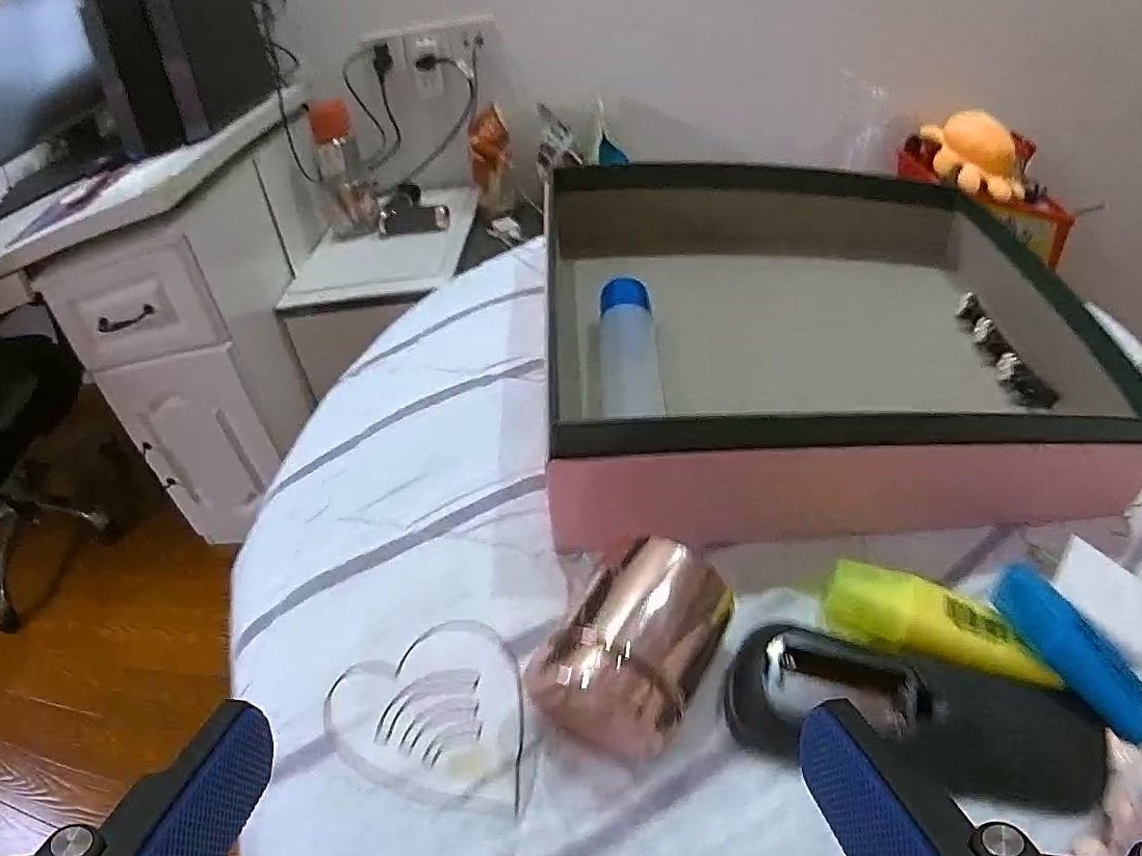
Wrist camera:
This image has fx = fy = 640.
[INFO] the pink box at (855,260) camera depth: 345mm
[INFO] breadth of the rose-gold cylinder at (618,678): 41mm
[INFO] larger camera distance the yellow highlighter at (872,607) or the rose-gold cylinder at (618,678): the yellow highlighter
[INFO] the rose-gold cylinder at (618,678) estimated length: 62mm
